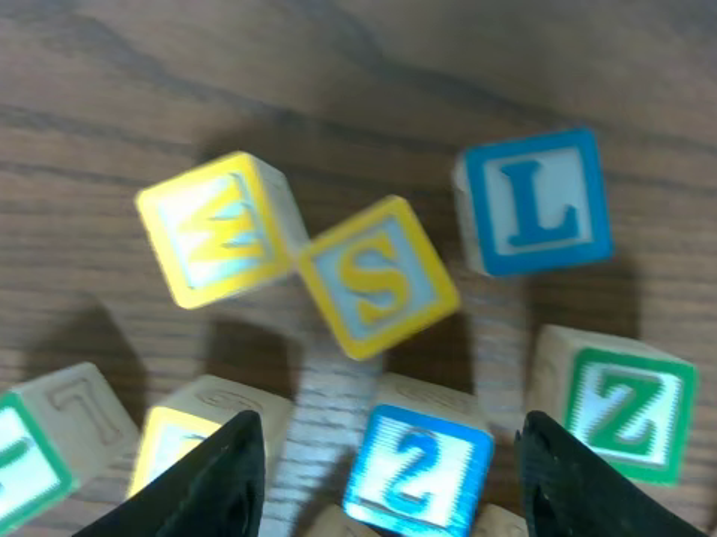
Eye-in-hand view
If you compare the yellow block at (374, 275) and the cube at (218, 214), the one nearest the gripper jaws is the yellow block.
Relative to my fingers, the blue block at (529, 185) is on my right.
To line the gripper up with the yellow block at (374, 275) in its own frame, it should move 2 mm left and 21 mm up.
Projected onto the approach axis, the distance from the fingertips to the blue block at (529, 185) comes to 39 mm.
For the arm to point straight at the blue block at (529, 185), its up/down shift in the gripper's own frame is 40 mm up.
